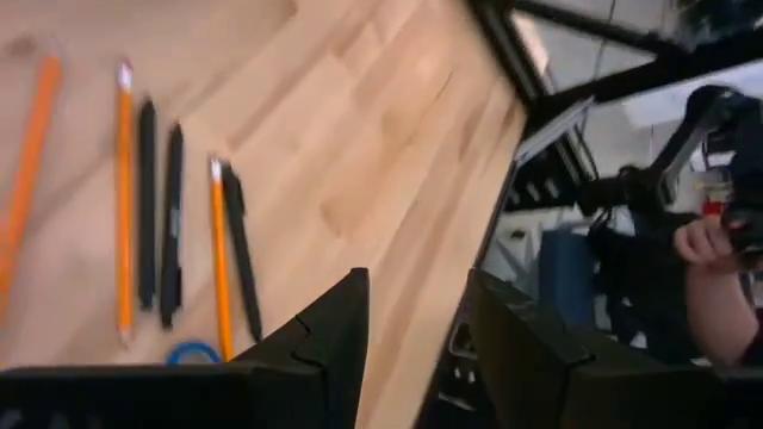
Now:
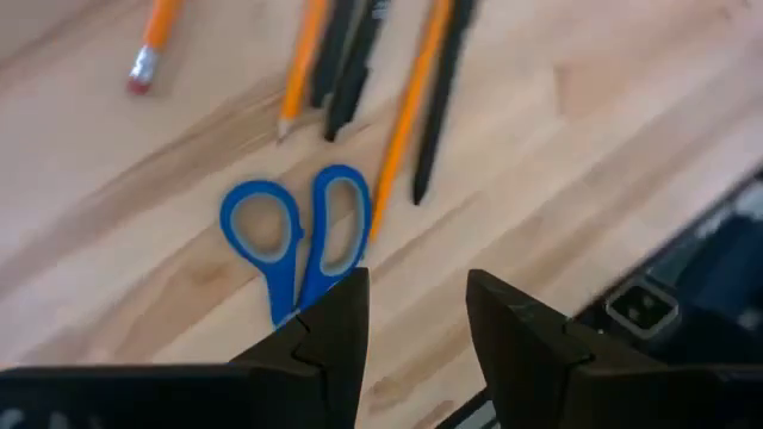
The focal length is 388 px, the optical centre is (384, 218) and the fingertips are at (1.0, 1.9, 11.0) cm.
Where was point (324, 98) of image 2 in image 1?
[152, 300]
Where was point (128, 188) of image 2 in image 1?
out of view
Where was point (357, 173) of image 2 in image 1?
[201, 344]
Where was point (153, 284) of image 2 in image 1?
out of view
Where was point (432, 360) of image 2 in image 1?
out of view
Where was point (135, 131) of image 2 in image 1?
out of view
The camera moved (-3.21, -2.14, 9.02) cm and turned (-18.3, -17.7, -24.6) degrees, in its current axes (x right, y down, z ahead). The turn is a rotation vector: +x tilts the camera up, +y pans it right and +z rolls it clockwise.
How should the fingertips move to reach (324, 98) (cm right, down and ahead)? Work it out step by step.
In image 1: (152, 300)
Lens distortion: small, but there's too little parallax to triangulate reliably
Depth by eye ≈ 19.6 cm
Right of the camera = (x − centre x) × depth ÷ focal length = (324 − 384) × 19.6 ÷ 388 = -3.0 cm
Down from the camera = (y − centre y) × depth ÷ focal length = (98 − 218) × 19.6 ÷ 388 = -6.1 cm
From the fingertips = (right, down, depth) − fingertips = (-3.0, -6.1, 19.6) − (1.0, 1.9, 11.0) = (-4.0, -8.0, 8.6) cm
Between the fingers? no
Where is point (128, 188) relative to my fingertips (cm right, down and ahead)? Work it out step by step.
In image 1: out of view, so can't triangulate
Depth by eye ≈ 17.8 cm
Right of the camera ≈ -11.9 cm
Down from the camera ≈ -1.4 cm
From the fingertips = (right, down, depth) − fingertips = (-11.9, -1.4, 17.8) − (1.0, 1.9, 11.0) = (-12.9, -3.3, 6.8) cm
Between the fingers? no
